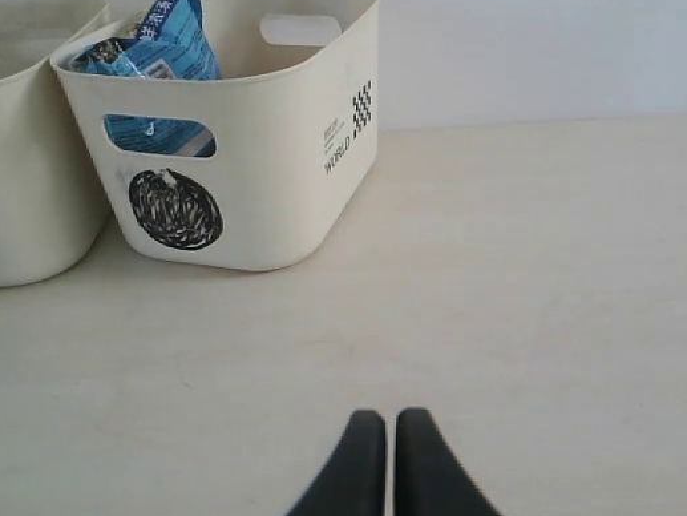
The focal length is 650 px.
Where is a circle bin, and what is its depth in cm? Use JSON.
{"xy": [229, 136], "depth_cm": 39.8}
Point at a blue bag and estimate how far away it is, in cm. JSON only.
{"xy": [154, 43], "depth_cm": 47.0}
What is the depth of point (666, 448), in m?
0.33
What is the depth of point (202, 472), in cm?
33.1
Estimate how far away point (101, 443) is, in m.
0.35
